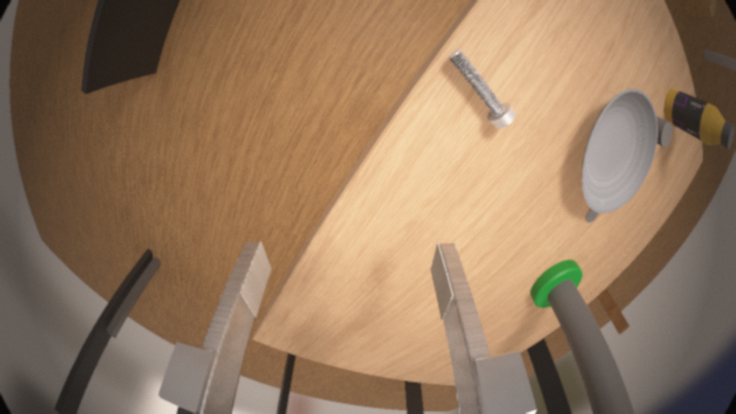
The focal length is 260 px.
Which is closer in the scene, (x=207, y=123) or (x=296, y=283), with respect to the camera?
(x=296, y=283)

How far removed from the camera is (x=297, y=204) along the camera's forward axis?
52.54 inches

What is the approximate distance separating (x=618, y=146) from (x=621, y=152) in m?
0.013

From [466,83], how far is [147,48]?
1.401 m

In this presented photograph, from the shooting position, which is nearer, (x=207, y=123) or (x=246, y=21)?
(x=246, y=21)

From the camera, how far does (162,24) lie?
2.332 feet

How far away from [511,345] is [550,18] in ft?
1.797

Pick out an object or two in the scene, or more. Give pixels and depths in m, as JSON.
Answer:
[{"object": "coin", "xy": [591, 215], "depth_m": 0.240}, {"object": "bolt", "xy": [498, 110], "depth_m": 0.169}, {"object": "bowl", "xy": [619, 151], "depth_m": 0.189}]

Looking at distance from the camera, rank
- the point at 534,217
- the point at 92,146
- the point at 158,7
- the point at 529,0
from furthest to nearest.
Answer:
the point at 92,146 > the point at 158,7 > the point at 534,217 > the point at 529,0

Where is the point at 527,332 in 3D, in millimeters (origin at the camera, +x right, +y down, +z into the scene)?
(313, 248, 394)

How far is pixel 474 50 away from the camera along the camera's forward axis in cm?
15.9

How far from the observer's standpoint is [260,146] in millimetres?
1156

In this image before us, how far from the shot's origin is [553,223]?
9.79 inches

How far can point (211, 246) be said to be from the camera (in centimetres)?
152.4

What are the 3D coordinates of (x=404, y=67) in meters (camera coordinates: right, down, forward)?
(0.153, -0.589, 0.963)

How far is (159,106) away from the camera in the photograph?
99.6 cm

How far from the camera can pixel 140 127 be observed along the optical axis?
104.6 centimetres

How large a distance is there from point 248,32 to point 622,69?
48.38 inches
